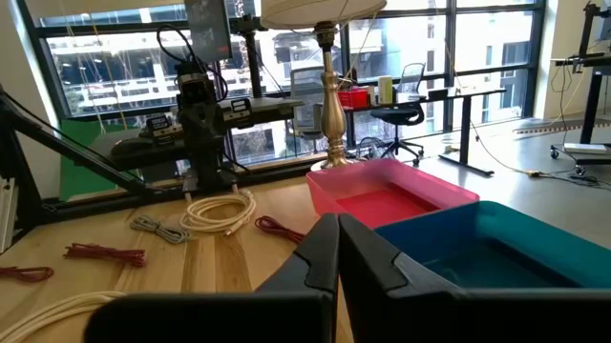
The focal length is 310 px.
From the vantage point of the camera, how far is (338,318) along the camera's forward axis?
1.076ft

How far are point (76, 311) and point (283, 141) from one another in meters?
3.115

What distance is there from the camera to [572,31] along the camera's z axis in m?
4.254

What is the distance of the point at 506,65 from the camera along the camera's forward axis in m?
4.479

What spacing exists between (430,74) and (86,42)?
12.860 ft

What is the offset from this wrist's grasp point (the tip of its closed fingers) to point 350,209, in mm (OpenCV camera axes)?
(62, 51, 470)

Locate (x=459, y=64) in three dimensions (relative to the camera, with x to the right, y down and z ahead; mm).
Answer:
(2047, -1493, 4260)

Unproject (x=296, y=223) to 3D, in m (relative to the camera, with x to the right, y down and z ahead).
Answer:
(-0.027, 0.092, 0.551)

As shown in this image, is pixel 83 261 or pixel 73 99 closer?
pixel 83 261

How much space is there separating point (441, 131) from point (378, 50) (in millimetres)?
1433

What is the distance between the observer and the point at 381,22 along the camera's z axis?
3.762 metres

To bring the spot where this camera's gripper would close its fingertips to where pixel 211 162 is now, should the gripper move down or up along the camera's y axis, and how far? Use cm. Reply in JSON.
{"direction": "up", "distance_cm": 4.1}

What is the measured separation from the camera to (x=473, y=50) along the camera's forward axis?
4264mm

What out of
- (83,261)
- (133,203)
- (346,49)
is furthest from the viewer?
(346,49)

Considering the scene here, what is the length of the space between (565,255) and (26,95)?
142.80 inches

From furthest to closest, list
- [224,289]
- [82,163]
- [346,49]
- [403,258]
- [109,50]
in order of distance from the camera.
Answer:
[346,49], [109,50], [82,163], [224,289], [403,258]

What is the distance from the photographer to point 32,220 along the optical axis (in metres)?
0.634

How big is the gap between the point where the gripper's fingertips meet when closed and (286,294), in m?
0.075

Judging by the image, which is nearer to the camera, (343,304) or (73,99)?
(343,304)

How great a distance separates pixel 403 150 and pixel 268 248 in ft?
11.287

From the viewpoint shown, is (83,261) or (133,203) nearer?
(83,261)

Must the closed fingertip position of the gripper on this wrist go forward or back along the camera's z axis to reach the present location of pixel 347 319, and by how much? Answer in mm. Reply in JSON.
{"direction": "forward", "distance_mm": 218}

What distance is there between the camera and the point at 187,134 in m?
0.565

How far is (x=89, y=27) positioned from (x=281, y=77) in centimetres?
187.0

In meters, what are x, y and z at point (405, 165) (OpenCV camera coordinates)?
(0.182, -0.013, 0.601)

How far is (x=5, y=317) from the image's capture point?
0.379m

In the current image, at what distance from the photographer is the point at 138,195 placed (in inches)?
27.66
